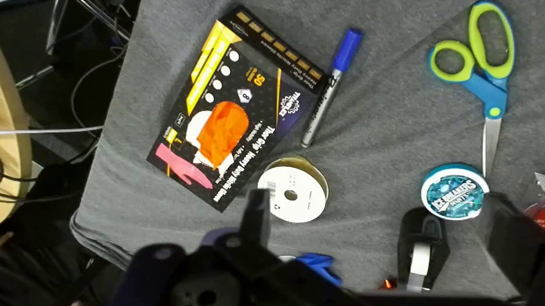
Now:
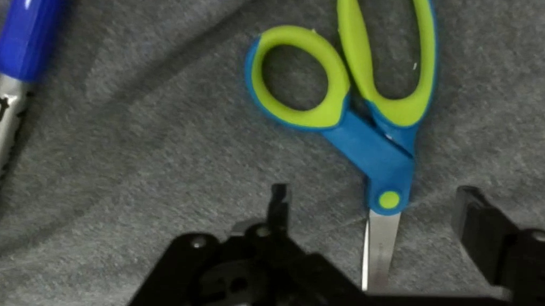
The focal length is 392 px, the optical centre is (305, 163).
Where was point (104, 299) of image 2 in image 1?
[359, 162]
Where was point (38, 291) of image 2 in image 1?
[332, 157]
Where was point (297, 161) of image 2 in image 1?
[449, 96]
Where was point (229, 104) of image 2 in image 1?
[419, 73]
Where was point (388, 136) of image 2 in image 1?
[493, 82]
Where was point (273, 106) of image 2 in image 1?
[439, 73]
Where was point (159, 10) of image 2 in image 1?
[393, 39]
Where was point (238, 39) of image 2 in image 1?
[425, 47]
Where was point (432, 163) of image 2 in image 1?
[518, 94]
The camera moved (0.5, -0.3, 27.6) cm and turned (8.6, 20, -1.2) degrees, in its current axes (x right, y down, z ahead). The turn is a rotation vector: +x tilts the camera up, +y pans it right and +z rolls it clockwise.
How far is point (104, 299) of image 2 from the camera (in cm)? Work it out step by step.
In image 1: (359, 162)
Lens distortion: small
With the camera's turn undone = (359, 162) rotated by (-8.6, -20, 1.2) degrees = (219, 222)
Parallax in x = 219 - 104 = 115 px
Pixels from centre = 219 - 305 = -86 px
Depth = (focal length · move right - pixels from centre · move ahead) / parallax = (392 · 0.5 - (-86) · 27.6) / 115 = (196 - (-2373.6)) / 115 = 2569.6 / 115 = 22.3 cm
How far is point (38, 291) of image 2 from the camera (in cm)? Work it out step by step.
In image 1: (332, 157)
Lens distortion: small
With the camera's turn undone = (332, 157) rotated by (-8.6, -20, 1.2) degrees = (191, 217)
Parallax in x = 191 - 38 = 153 px
Pixels from centre = 191 - 305 = -114 px
Depth = (focal length · move right - pixels from centre · move ahead) / parallax = (392 · 0.5 - (-114) · 27.6) / 153 = (196 - (-3146.4)) / 153 = 3342.4 / 153 = 21.8 cm
